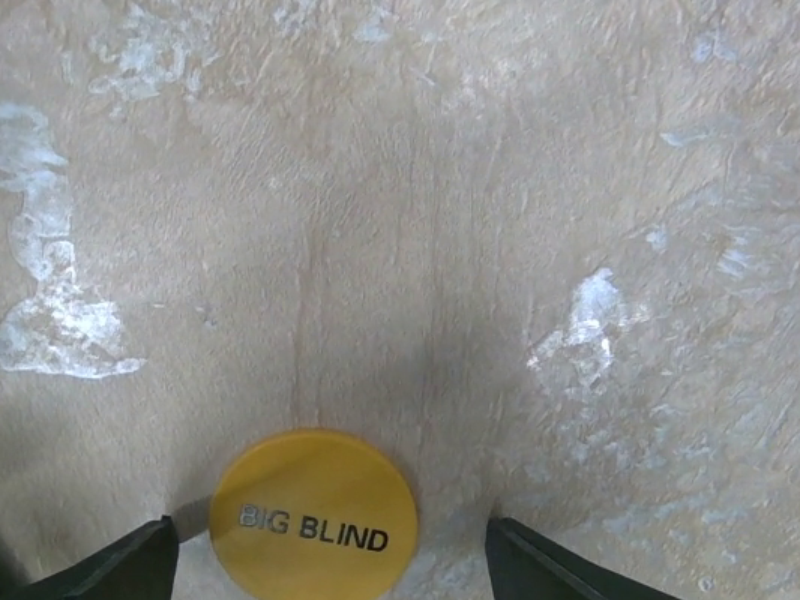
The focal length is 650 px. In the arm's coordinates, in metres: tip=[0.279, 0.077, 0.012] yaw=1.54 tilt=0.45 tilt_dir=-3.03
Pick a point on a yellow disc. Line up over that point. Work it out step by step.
Yellow disc: pixel (314, 516)
Where the gripper would land: (332, 521)
Offset right in the image ≈ -0.005 m
Offset up in the image ≈ 0.001 m
Image right, in the arm's axes = (cos(yaw), sin(yaw)) = (cos(1.54), sin(1.54)) = (0.031, 1.000)
Image up, in the arm's axes = (-sin(yaw), cos(yaw)) = (-1.000, 0.031)
Move = offset right × image right + offset up × image up = -0.005 × (0.031, 1.000) + 0.001 × (-1.000, 0.031) = (-0.001, -0.005) m
New position = tip + move = (0.279, 0.077) + (-0.001, -0.005) = (0.278, 0.072) m
Distance to move = √((-0.001)² + (-0.005)²) = 0.005 m
Lined up already (within 0.02 m)? 0.005 < 0.02, so yes
